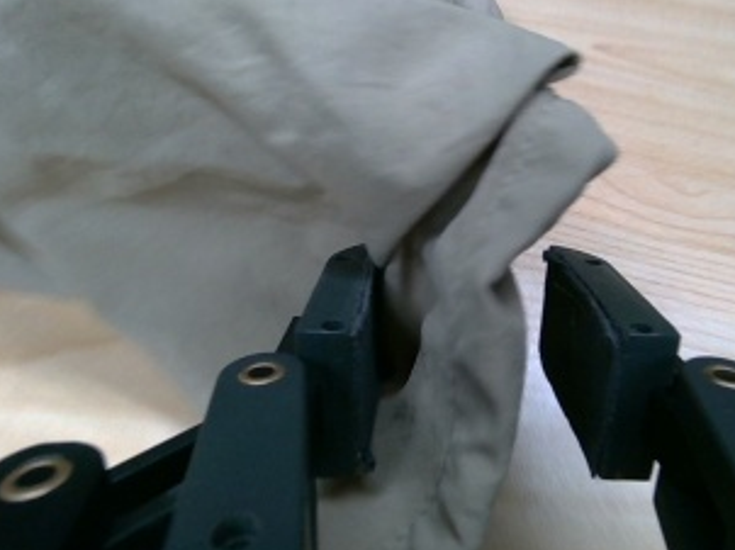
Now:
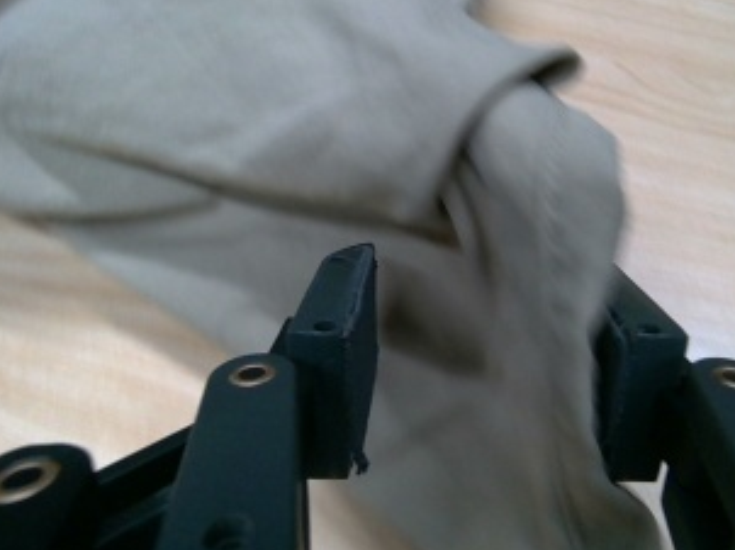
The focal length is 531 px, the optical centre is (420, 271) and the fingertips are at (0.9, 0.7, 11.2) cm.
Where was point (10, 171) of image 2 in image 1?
out of view
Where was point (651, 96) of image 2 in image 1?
[622, 200]
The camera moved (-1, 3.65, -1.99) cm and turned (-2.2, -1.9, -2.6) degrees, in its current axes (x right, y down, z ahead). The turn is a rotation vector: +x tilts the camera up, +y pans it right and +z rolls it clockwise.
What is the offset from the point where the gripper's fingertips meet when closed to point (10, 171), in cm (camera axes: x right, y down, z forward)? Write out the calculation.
Same point in image 1: out of view, so can't triangulate
Estimated depth ~ 16.7 cm
Right of the camera = (x - centre x) * depth / focal length = (10 - 420) * 16.7 / 531 = -12.9 cm
Down from the camera = (y - centre y) * depth / focal length = (171 - 271) * 16.7 / 531 = -3.1 cm
From the fingertips = (right, down, depth) - fingertips = (-12.9, -3.1, 16.7) - (0.9, 0.7, 11.2) = (-13.8, -3.8, 5.5) cm
Is that point where the fingertips would close? no
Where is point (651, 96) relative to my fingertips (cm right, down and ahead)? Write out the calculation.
Same point in image 1: (622, 200)
Lens distortion: small
Corrected for the turn = (622, 200) rotated by (2.2, 1.9, 2.6) degrees = (647, 188)
Parallax in y = 188 - 96 = 92 px
Pixels from centre = 188 - 271 = -83 px
Depth = (focal length * move down - pixels from centre * move ahead) / parallax = (531 * 3.65 - (-83) * (-1.99)) / 92 = (1938.15 - 165.17) / 92 = 1772.98 / 92 = 19.3 cm
Right of the camera = (x - centre x) * depth / focal length = (651 - 420) * 19.3 / 531 = 8.4 cm
Down from the camera = (y - centre y) * depth / focal length = (96 - 271) * 19.3 / 531 = -6.4 cm
From the fingertips = (right, down, depth) - fingertips = (8.4, -6.4, 19.3) - (0.9, 0.7, 11.2) = (7.5, -7.1, 8.1) cm
Is that point where the fingertips would close? no
